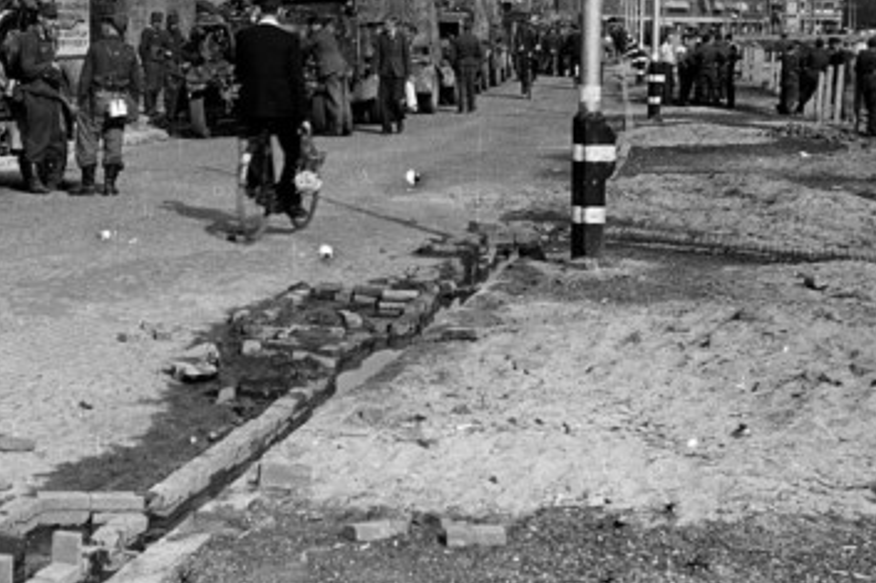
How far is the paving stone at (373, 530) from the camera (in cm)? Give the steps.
Opposite edges: (345, 533), (410, 524)
Real span ≈ 21.1 cm
Span in pixels = √((410 - 345)² + (533 - 524)²) = 66 px
Focal length ≈ 1690 px
Distance from the camera = focal length × real span / span in pixels = 1690 × 21.1 / 66 = 540.3 cm
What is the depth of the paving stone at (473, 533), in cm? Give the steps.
Opposite edges: (442, 533), (507, 533)
Real span ≈ 20.4 cm
Span in pixels = 507 - 442 = 65 px
Distance from the camera = focal length × real span / span in pixels = 1690 × 20.4 / 65 = 530.4 cm
